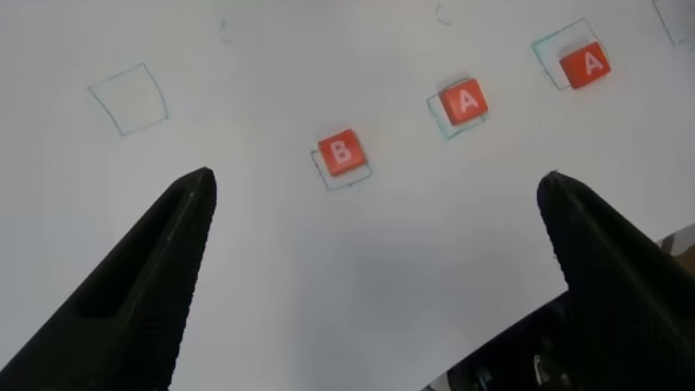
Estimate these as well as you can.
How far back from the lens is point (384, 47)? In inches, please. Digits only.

14.5

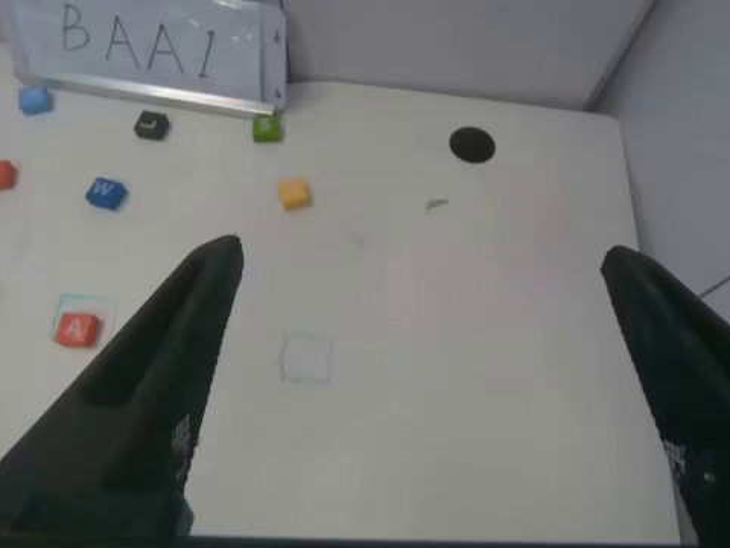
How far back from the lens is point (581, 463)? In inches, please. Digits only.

18.0

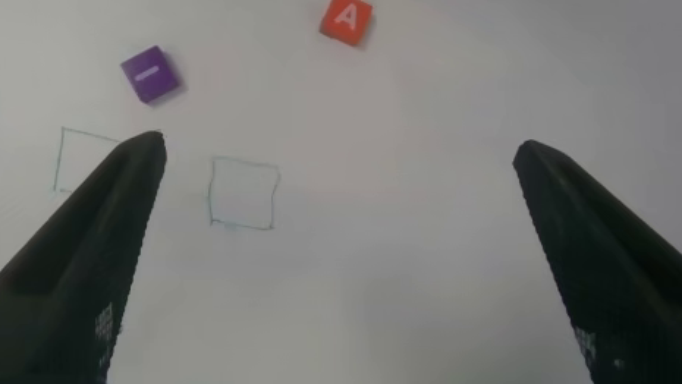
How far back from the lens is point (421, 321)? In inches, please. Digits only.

14.7

